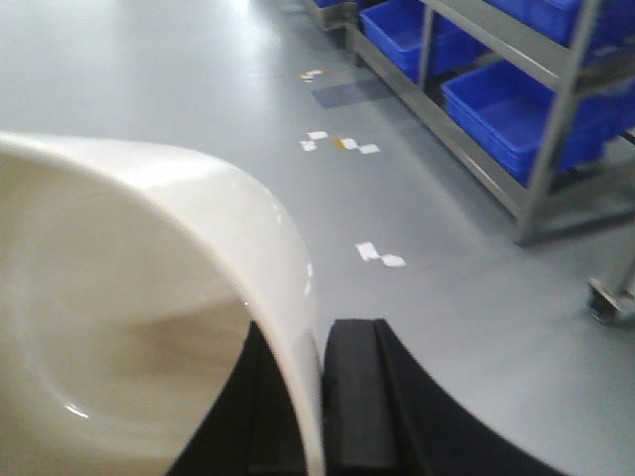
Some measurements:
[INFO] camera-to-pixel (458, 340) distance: 1.22 m.
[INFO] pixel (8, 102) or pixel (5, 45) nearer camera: Pixel (8, 102).
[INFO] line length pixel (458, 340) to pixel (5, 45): 2.85 m.
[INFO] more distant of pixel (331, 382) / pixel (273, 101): Pixel (273, 101).
